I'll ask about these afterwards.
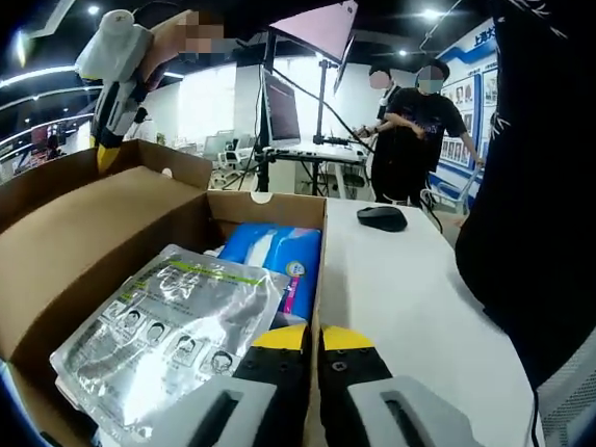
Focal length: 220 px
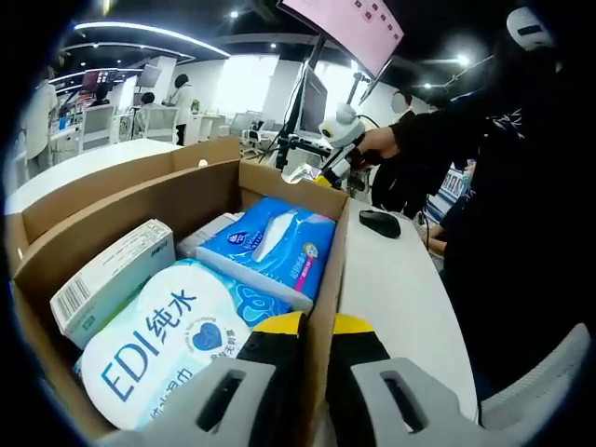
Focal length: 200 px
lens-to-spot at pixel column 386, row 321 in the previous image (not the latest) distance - 18.5cm.
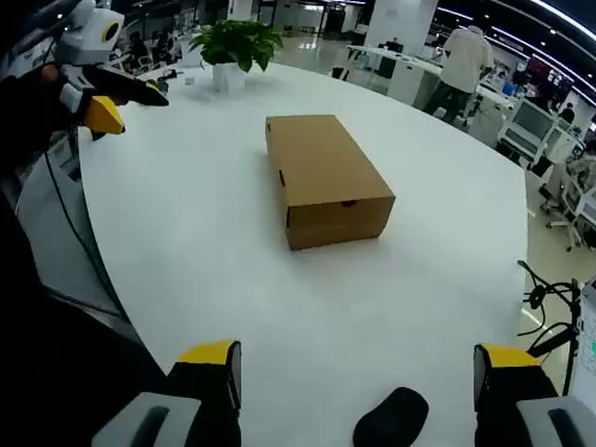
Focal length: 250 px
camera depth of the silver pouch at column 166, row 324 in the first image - 10.0cm.
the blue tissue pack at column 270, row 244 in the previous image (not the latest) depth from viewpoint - 15.7cm.
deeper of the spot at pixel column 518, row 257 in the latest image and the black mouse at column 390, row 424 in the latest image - The spot at pixel column 518, row 257 in the latest image.
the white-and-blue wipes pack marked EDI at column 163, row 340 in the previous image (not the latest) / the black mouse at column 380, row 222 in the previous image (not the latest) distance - 39.5cm.
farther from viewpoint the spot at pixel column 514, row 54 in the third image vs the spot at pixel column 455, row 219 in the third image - The spot at pixel column 514, row 54 in the third image.
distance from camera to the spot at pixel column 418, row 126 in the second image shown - 32.2cm.
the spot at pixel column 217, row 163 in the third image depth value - 53.5cm.
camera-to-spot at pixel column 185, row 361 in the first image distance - 8.2cm.
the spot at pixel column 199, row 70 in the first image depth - 359.8cm.
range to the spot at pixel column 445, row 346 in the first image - 14.6cm.
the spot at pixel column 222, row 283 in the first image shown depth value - 14.2cm.
